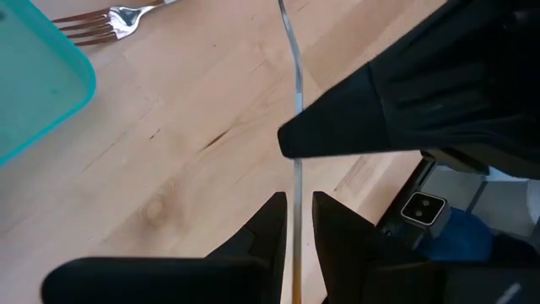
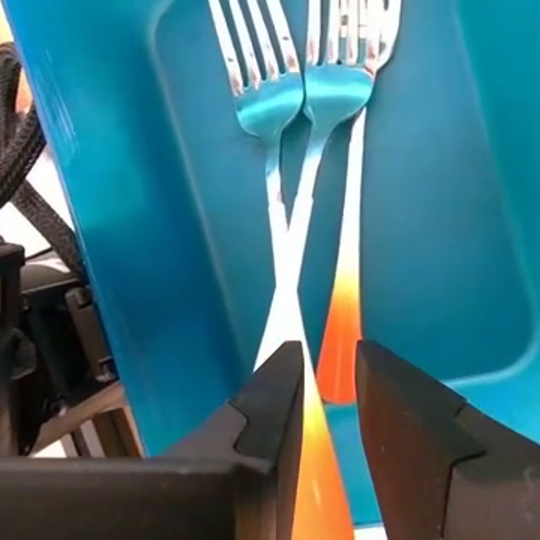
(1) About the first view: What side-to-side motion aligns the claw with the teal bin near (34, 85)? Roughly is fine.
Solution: Left by 17cm.
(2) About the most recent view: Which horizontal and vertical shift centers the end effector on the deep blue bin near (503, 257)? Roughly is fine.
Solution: Right by 7cm, up by 0cm.
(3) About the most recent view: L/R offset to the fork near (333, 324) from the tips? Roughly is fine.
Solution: Right by 1cm.
